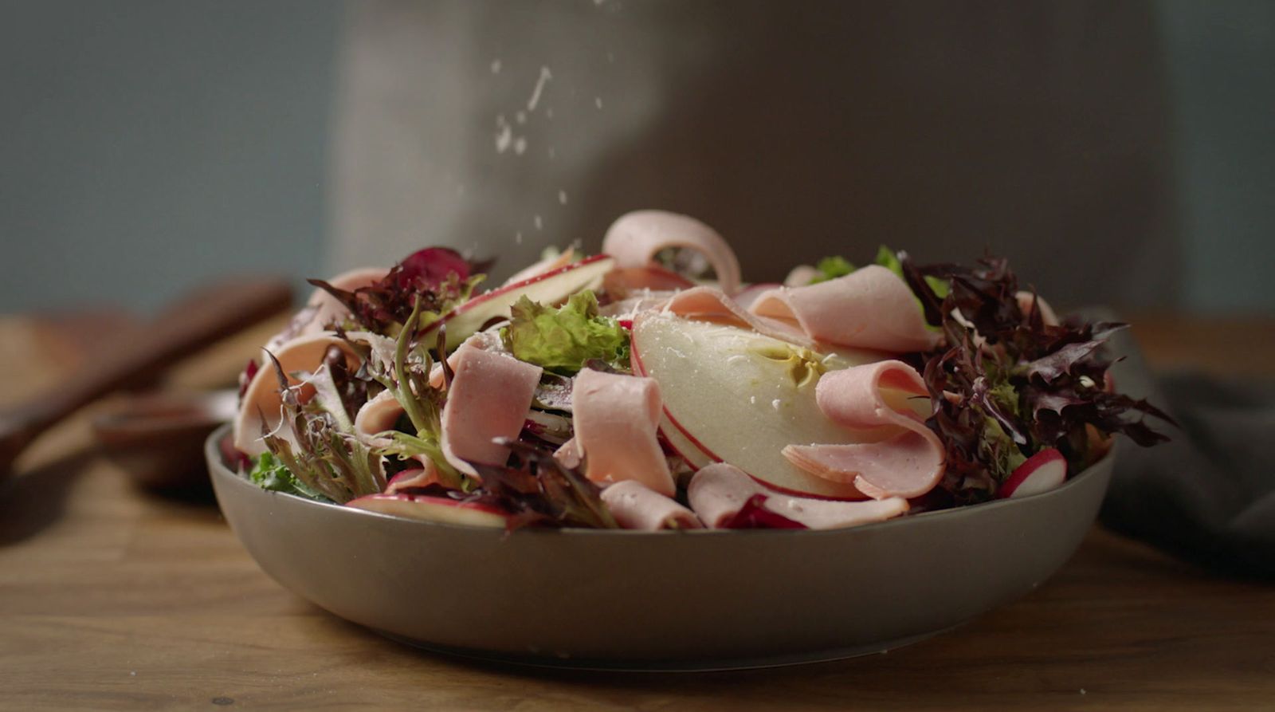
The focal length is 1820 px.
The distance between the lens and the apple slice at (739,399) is 0.452 meters.
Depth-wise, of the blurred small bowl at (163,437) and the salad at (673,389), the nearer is the salad.
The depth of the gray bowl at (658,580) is 0.411 meters.
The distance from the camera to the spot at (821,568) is 0.417 meters.
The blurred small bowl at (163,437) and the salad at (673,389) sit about 0.264 meters from each other.
